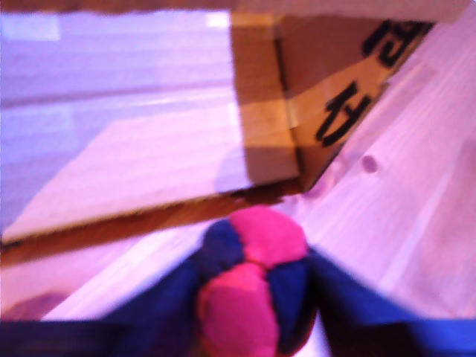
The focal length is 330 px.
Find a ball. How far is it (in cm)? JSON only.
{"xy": [256, 291], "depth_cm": 8.8}
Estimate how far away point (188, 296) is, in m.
0.096
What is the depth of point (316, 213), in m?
0.179
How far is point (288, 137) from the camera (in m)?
0.174
